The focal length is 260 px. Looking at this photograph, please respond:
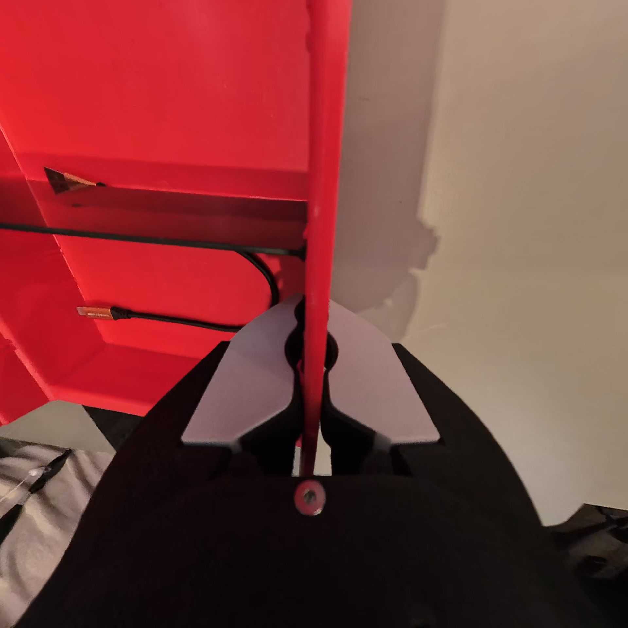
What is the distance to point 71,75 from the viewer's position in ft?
0.415

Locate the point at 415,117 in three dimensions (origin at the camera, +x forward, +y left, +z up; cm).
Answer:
(11.8, -4.5, 8.8)

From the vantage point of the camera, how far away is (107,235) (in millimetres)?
108

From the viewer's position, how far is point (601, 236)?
0.129 m

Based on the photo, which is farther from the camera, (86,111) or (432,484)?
(86,111)

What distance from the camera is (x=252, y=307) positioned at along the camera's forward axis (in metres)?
0.180

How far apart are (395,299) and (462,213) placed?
5.8cm

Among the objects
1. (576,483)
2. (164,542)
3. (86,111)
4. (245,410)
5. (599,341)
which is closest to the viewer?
(164,542)

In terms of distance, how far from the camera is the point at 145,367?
206 mm

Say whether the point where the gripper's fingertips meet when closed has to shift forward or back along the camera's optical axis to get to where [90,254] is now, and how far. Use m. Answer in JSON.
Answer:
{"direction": "forward", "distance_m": 0.035}

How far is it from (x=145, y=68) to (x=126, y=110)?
22 mm

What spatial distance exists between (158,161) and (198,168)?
2.2 cm

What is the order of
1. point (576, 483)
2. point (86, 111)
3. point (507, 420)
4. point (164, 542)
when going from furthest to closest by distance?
point (576, 483) → point (507, 420) → point (86, 111) → point (164, 542)

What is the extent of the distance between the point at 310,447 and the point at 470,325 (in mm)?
130

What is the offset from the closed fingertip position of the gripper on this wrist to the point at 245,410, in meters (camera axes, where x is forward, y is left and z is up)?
(-0.074, 0.017, -0.033)

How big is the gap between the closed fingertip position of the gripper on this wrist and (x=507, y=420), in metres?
0.183

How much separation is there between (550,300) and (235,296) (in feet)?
0.619

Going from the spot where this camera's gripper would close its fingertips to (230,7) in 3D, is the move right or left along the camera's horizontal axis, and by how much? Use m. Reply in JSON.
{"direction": "left", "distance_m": 0.032}

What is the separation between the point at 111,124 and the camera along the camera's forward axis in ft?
0.440

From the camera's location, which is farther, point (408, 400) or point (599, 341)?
point (599, 341)

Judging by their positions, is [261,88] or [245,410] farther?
[261,88]

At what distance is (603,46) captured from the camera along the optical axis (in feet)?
0.320

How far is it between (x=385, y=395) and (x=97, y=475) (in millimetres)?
515

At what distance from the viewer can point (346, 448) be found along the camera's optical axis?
72mm

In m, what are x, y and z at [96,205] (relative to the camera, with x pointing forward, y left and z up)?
(0.130, 0.107, 0.053)

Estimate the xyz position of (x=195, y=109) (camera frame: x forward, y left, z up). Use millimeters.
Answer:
(126, 57, 98)

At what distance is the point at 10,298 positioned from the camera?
0.163 m
